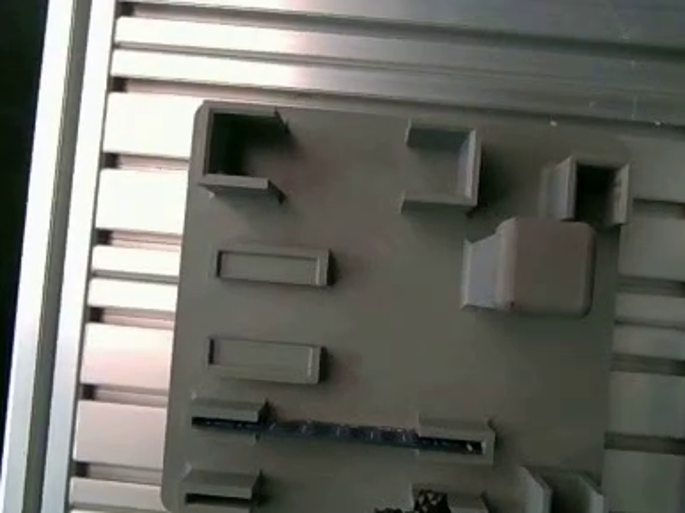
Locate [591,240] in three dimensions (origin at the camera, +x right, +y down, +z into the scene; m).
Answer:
(0.075, -0.005, 0.211)

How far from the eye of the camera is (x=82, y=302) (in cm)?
36.2

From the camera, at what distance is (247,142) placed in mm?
356

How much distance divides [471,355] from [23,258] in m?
0.233

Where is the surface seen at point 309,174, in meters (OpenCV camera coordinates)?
(-0.016, -0.041, 0.354)

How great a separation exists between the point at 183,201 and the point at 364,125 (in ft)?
0.328

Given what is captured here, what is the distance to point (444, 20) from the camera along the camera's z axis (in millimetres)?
360

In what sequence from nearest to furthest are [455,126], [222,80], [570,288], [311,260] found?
[570,288]
[455,126]
[311,260]
[222,80]

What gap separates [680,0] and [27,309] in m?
0.370

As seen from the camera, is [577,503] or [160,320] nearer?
[577,503]

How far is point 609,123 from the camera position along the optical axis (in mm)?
355

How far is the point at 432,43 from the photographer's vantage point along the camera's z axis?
0.360 m

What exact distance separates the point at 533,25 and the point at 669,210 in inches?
4.61

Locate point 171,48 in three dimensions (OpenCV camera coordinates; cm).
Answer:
(-8.9, -10.8, 36.7)

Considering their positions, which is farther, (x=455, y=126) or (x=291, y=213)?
(x=291, y=213)

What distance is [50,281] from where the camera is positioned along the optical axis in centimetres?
36.4

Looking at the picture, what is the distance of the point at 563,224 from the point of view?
21.1 centimetres

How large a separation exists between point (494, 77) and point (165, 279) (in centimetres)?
19.7

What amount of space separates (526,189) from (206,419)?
191 mm

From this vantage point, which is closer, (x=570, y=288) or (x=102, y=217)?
(x=570, y=288)

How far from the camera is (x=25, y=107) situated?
3.939 ft

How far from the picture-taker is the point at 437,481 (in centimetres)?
34.4

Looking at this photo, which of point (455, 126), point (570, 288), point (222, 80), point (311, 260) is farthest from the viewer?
point (222, 80)
